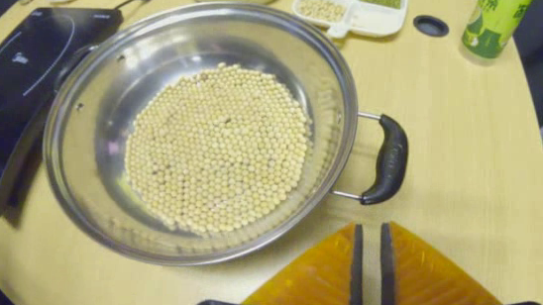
Who's farther from the camera here, the steel pot at (199, 133) or the spot at (519, 27)?
1) the steel pot at (199, 133)
2) the spot at (519, 27)
2)
Who's farther from the camera here, the spot at (219, 105) or the spot at (199, 218)?
1) the spot at (199, 218)
2) the spot at (219, 105)
2)
Who's farther from the camera here, the spot at (292, 178) or the spot at (206, 85)?
1) the spot at (292, 178)
2) the spot at (206, 85)
2)
What's the distance from my viewpoint to the wooden table at (468, 137)?
1) 3.8 cm
2) 27.3 cm
3) 14.1 cm
4) 7.3 cm
2)
How far off is the spot at (422, 149) from whoever took this picture?
1) 27.4 cm
2) 56.5 cm
3) 13.2 cm
1)
How far off is the spot at (279, 187) from whoever took this picture?
1) 15.7 cm
2) 57.1 cm
3) 24.1 cm
4) 37.1 cm
3)
